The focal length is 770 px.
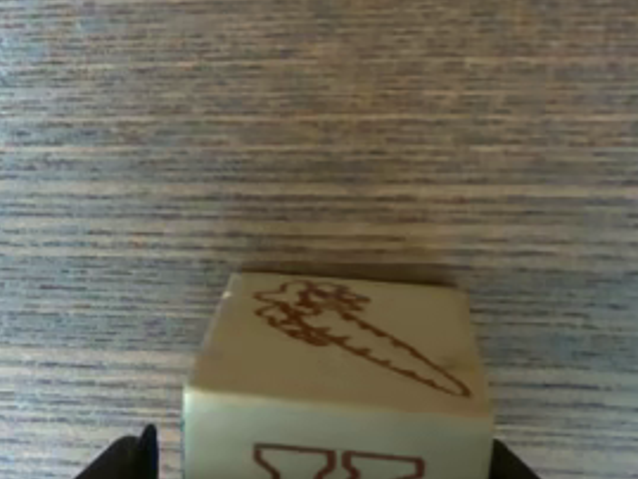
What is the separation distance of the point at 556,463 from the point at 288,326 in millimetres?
46

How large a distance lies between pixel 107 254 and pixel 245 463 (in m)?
0.037

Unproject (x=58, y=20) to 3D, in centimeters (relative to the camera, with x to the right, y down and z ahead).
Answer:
(-3.2, -2.7, 9.2)

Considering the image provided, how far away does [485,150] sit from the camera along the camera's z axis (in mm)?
94

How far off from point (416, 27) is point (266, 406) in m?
0.047

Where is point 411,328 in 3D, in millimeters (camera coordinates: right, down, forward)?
(11, 10, 91)

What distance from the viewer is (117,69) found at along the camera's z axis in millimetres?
94

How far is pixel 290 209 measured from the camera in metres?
0.099

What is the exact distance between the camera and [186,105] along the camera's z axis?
9.5 centimetres

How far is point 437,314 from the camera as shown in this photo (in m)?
0.094

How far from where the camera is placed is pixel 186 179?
9.8 centimetres

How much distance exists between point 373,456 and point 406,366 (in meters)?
0.011

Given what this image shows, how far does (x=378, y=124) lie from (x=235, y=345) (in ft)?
0.104

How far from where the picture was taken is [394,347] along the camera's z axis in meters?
0.087

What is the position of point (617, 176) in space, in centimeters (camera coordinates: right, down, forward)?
(3.7, -0.8, 9.4)

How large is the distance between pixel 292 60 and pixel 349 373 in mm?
38

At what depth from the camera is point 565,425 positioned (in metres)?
0.106

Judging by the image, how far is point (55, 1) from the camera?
3.59 inches
